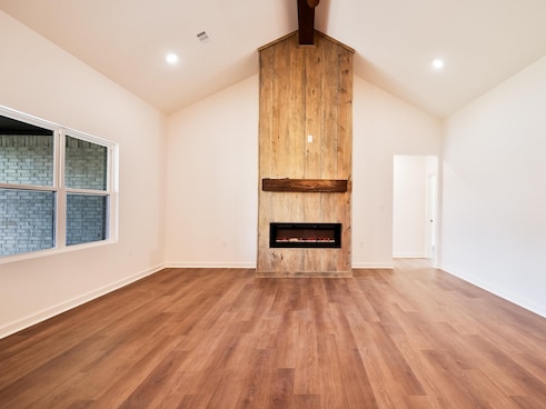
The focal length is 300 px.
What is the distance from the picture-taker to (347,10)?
4.05 metres

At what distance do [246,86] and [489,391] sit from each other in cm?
576

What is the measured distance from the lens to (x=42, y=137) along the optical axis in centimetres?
341

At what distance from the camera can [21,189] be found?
3.14 metres

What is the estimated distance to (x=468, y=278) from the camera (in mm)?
4502

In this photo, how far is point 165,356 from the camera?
2402mm

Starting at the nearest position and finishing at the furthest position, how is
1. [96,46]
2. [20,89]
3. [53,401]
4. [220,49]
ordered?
[53,401] → [20,89] → [96,46] → [220,49]

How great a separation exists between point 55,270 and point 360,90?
555 centimetres

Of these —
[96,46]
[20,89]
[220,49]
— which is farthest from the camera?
[220,49]

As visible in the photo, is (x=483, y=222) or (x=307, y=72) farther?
(x=307, y=72)

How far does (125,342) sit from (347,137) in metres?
4.09

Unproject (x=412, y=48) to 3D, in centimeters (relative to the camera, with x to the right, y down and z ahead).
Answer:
(196, -219, 400)

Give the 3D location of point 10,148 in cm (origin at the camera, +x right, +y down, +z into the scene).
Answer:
(-243, -53, 307)

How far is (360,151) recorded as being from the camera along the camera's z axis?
226 inches

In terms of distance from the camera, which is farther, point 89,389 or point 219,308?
point 219,308

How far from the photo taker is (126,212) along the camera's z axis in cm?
477

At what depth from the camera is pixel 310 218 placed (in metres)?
5.00

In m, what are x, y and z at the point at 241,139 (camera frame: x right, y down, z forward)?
(-0.57, -1.27, 5.90)

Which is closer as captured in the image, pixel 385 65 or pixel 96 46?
pixel 96 46

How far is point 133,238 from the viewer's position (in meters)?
4.97

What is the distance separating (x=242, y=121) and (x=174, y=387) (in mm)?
4821

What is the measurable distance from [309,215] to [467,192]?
264 cm

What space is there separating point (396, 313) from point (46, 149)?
13.7 feet
